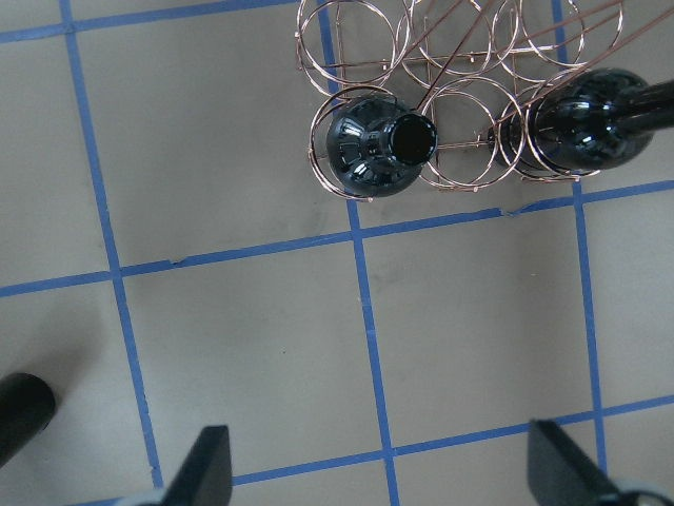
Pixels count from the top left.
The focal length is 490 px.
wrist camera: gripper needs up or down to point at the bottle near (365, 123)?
up

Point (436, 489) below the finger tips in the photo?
yes

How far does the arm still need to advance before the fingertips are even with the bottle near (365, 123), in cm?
17.1 cm

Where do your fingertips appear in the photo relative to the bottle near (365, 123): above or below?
below

